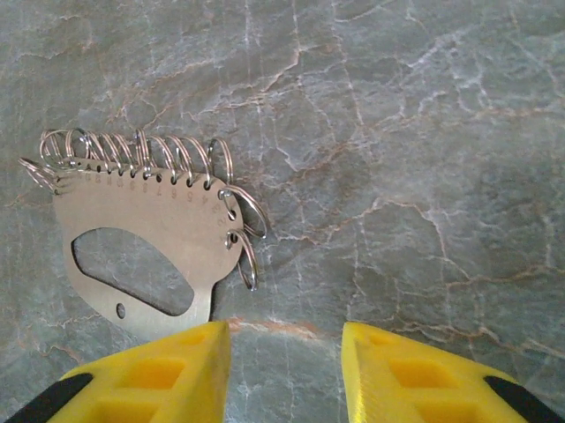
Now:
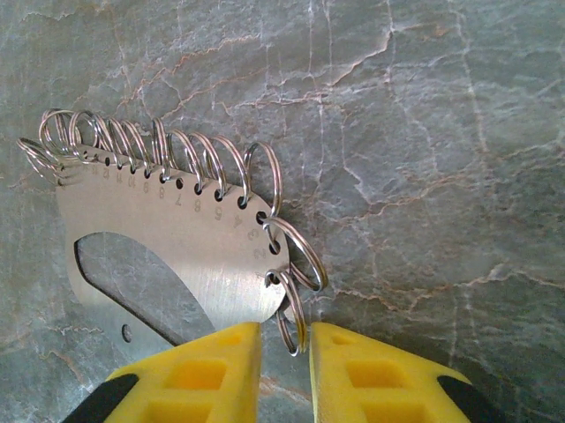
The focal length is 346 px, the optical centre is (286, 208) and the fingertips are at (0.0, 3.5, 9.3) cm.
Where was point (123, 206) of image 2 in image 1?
[113, 204]
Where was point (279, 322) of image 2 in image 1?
[240, 272]
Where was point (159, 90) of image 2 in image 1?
[139, 107]
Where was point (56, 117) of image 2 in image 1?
[51, 137]
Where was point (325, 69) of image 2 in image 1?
[259, 80]
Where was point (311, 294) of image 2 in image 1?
[261, 244]
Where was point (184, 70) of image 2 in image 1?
[158, 90]
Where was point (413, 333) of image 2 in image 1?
[331, 258]
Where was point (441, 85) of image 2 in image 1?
[333, 84]
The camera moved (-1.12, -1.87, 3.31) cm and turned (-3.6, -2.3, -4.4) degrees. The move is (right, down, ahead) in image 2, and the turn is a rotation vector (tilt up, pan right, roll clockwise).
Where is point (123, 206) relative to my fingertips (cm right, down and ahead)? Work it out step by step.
Same point in image 1: (113, 204)
Lens distortion: small
With the camera's turn undone = (113, 204) rotated by (3.6, 2.3, 4.4) degrees = (131, 170)
Disparity in y = 170 − 206 = -36 px
Pixels from centre = 170 − 208 = -38 px
Depth = (focal length × move down − pixels from centre × move ahead) / disparity = (346 × (-1.87) − (-38) × 3.31) / (-36) = (-647.02 − (-125.78)) / (-36) = -521.24 / (-36) = 14.5 cm
Right of the camera = (x − centre x) × depth / focal length = (123 − 286) × 14.5 / 346 = -6.8 cm
Down from the camera = (y − centre y) × depth / focal length = (206 − 208) × 14.5 / 346 = -0.1 cm
Offset = (right, down, depth) − fingertips = (-6.8, -0.1, 14.5) − (0.0, 3.5, 9.3) = (-6.8, -3.6, 5.2) cm
Between the fingers? no
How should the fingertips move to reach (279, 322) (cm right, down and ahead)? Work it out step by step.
Same point in image 1: (240, 272)
Lens distortion: small
With the camera's turn undone = (240, 272) rotated by (3.6, 2.3, 4.4) degrees = (251, 246)
Disparity in y = 246 − 322 = -76 px
Pixels from centre = 246 − 208 = 38 px
Depth = (focal length × move down − pixels from centre × move ahead) / disparity = (346 × (-1.87) − 38 × 3.31) / (-76) = (-647.02 − 125.78) / (-76) = -772.8 / (-76) = 10.2 cm
Right of the camera = (x − centre x) × depth / focal length = (279 − 286) × 10.2 / 346 = -0.2 cm
Down from the camera = (y − centre y) × depth / focal length = (322 − 208) × 10.2 / 346 = 3.4 cm
Offset = (right, down, depth) − fingertips = (-0.2, 3.4, 10.2) − (0.0, 3.5, 9.3) = (-0.2, -0.1, 0.9) cm
Between the fingers? maybe
